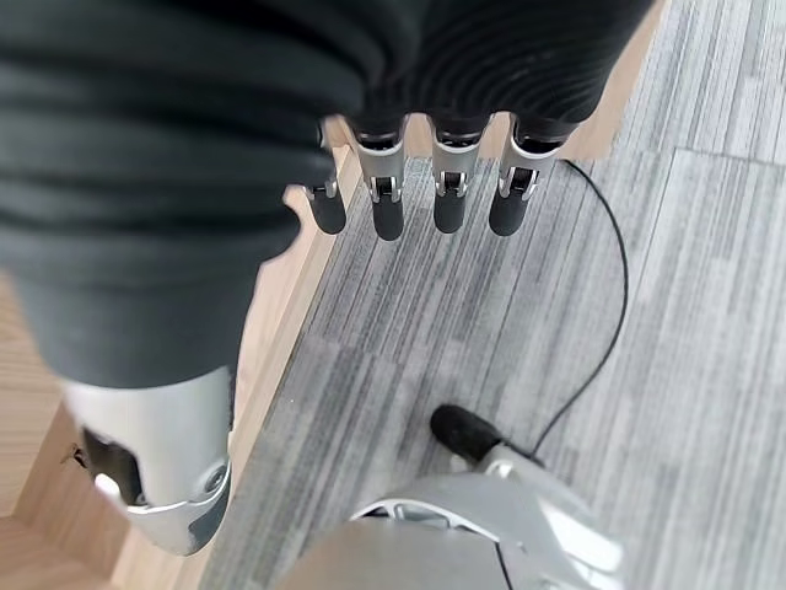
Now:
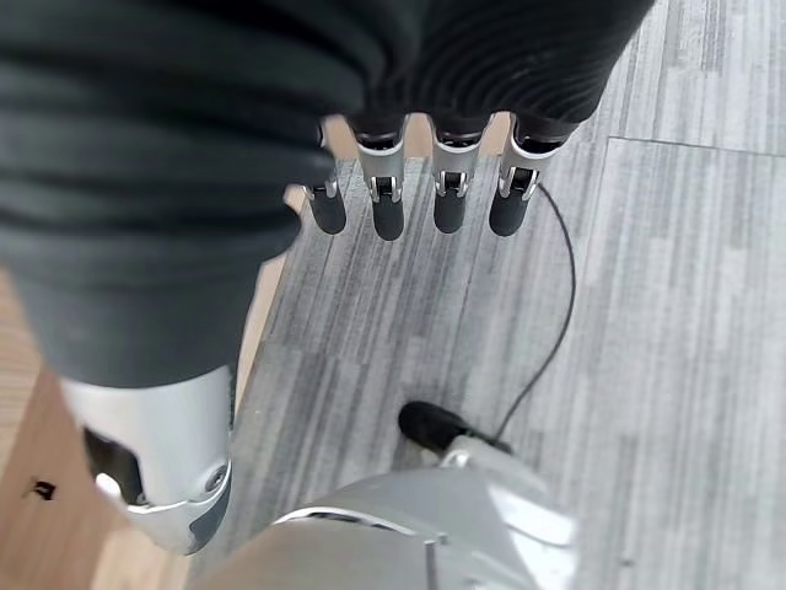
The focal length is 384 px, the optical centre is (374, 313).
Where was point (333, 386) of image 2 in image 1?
[366, 383]
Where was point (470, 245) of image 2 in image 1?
[519, 251]
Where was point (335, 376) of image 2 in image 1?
[370, 373]
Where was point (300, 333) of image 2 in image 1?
[339, 327]
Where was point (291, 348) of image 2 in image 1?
[329, 341]
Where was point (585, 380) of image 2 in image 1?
[628, 401]
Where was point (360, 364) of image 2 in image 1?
[396, 363]
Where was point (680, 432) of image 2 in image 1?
[725, 464]
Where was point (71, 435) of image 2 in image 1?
hidden
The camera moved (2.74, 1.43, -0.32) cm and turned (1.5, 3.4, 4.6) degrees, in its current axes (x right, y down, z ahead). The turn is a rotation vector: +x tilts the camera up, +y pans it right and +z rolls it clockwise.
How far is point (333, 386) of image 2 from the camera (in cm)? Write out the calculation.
Match in image 1: (366, 383)
Lens distortion: small
Without the rotation = (366, 383) rotated by (-1.5, -3.4, -4.6) degrees = (349, 395)
Shift in x = 349 - 333 = 16 px
Pixels from centre = 349 - 374 = -25 px
Depth = (focal length × move right - pixels from centre × move ahead) / shift = (384 × 2.74 - (-25) × (-0.32)) / 16 = (1052.16 - 8) / 16 = 1044.16 / 16 = 65.3 cm
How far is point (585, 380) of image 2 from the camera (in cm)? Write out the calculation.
Match in image 1: (628, 401)
Lens distortion: small
Without the rotation = (628, 401) rotated by (-1.5, -3.4, -4.6) degrees = (604, 389)
Shift in x = 604 - 585 = 19 px
Pixels from centre = 604 - 374 = 230 px
Depth = (focal length × move right - pixels from centre × move ahead) / shift = (384 × 2.74 - 230 × (-0.32)) / 19 = (1052.16 - (-73.6)) / 19 = 1125.76 / 19 = 59.3 cm
